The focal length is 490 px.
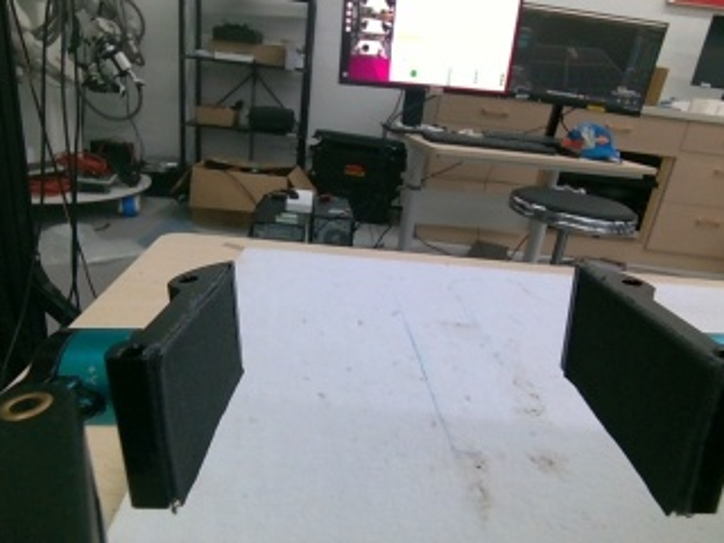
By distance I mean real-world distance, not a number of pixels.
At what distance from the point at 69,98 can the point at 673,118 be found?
3255mm

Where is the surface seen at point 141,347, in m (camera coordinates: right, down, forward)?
(-0.032, 0.011, 0.071)

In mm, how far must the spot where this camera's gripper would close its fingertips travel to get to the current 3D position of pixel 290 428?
146

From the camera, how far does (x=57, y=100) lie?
248.9cm

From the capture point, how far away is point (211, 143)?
321.4cm

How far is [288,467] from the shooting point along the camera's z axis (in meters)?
0.213

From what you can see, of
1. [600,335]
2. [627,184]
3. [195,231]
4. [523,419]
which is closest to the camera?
[600,335]

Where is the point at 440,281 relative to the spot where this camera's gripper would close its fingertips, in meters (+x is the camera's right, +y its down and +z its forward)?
(0.061, 0.002, 0.324)

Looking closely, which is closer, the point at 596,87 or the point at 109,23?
the point at 596,87

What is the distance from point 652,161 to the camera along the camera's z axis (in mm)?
2750

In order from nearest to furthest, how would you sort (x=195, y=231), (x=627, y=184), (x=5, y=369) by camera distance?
1. (x=5, y=369)
2. (x=195, y=231)
3. (x=627, y=184)

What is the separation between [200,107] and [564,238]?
2.374m

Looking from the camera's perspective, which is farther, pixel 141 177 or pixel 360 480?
pixel 141 177

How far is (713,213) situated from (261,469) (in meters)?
3.306

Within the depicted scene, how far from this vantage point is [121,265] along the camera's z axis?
2.017 m

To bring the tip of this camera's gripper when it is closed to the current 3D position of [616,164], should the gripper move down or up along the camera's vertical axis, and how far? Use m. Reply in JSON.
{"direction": "up", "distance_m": 0.360}

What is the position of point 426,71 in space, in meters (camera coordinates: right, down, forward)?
(0.225, -0.703, 1.726)

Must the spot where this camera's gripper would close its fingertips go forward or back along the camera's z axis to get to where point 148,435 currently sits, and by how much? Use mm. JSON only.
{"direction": "back", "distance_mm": 43}

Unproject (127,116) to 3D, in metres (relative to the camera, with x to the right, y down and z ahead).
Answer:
(-1.469, -0.972, 3.046)

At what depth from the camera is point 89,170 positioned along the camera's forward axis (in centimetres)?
252.2

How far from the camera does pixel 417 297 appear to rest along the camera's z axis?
40.1 centimetres

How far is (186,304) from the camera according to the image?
84 mm

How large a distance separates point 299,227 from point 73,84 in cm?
183.1

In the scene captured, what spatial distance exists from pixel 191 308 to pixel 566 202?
4.374 ft

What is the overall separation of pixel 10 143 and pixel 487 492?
1.185 m

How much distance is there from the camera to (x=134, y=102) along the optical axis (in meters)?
3.045

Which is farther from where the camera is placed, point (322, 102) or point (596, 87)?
point (322, 102)
